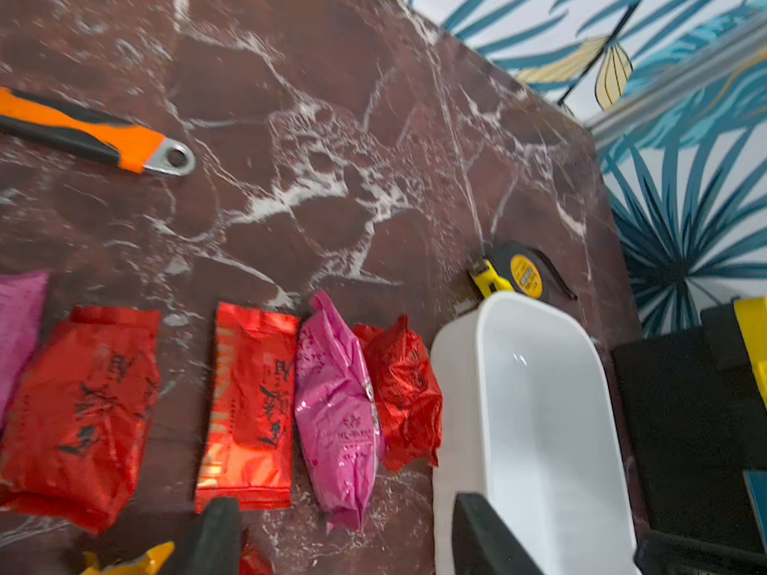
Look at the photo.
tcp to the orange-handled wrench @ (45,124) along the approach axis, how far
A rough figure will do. Around 18 cm forward.
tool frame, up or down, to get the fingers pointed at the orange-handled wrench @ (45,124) Move up.
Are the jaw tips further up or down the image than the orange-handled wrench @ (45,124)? The jaw tips are further down in the image.
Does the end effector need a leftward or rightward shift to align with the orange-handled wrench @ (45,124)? For the orange-handled wrench @ (45,124), it's left.
